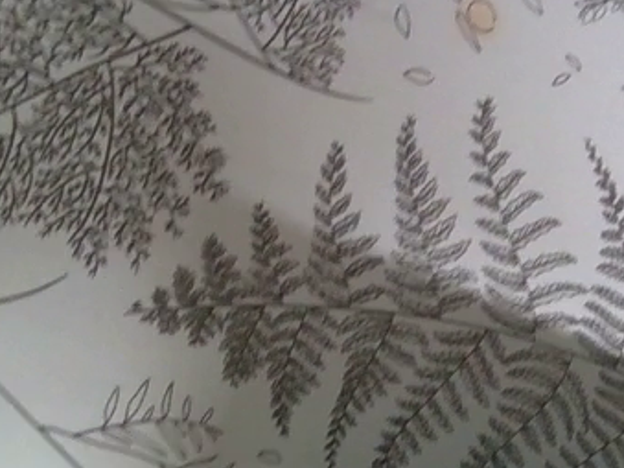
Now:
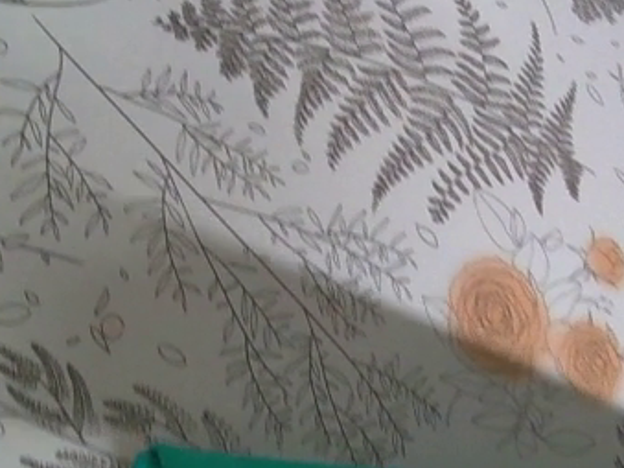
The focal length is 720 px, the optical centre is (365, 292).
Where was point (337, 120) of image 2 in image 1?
[391, 425]
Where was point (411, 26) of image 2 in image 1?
[525, 253]
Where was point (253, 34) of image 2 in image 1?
[279, 305]
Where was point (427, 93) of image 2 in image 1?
[534, 359]
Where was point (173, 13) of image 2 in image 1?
[160, 291]
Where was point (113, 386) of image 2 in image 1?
out of view
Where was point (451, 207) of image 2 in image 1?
out of view
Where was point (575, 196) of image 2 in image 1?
out of view
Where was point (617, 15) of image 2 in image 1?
out of view
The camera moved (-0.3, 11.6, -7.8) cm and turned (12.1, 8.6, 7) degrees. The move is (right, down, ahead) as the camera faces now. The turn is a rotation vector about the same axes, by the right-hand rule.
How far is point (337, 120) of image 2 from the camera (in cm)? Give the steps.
Match in image 1: (391, 425)
Lens distortion: small
With the camera's turn undone = (391, 425) rotated by (-12.1, -8.6, -7) degrees = (308, 594)
Parallax in y = 594 - 120 = 474 px
Pixels from centre = 594 - 292 = 302 px
Depth = (focal length * move down - pixels from centre * move ahead) / parallax = (720 * 11.6 - 302 * (-7.8)) / 474 = (8352 - (-2355.6)) / 474 = 10707.6 / 474 = 22.6 cm
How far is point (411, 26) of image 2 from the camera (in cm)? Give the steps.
Match in image 1: (525, 253)
Lens distortion: small
With the camera's turn undone = (525, 253) rotated by (-12.1, -8.6, -7) degrees = (419, 393)
Parallax in y = 393 - 26 = 367 px
Pixels from centre = 393 - 292 = 101 px
Depth = (focal length * move down - pixels from centre * move ahead) / parallax = (720 * 11.6 - 101 * (-7.8)) / 367 = (8352 - (-787.8)) / 367 = 9139.8 / 367 = 24.9 cm
